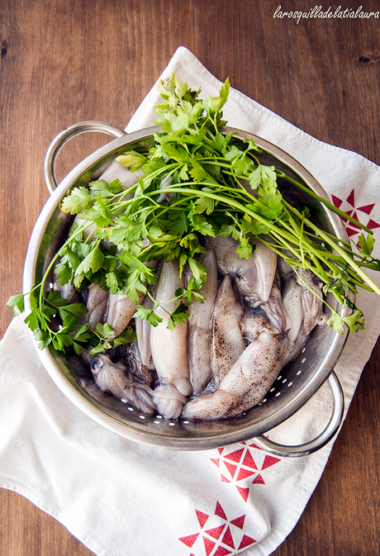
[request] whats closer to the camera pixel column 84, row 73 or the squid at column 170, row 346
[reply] That would be the squid at column 170, row 346.
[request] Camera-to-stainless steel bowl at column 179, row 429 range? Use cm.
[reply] The stainless steel bowl at column 179, row 429 sits about 43.5 cm away.
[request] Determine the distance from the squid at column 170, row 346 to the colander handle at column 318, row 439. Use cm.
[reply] That's roughly 13.8 cm.
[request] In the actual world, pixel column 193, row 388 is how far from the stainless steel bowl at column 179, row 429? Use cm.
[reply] Around 3.9 cm.
